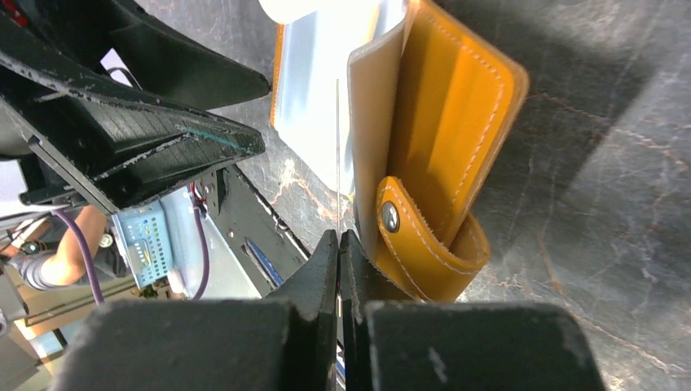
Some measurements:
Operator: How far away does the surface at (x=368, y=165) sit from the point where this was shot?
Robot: The depth of the surface at (x=368, y=165) is 109 millimeters.
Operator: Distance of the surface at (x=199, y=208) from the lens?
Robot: The surface at (x=199, y=208) lies at roughly 476 millimeters from the camera.
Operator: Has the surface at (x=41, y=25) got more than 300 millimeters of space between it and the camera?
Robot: no
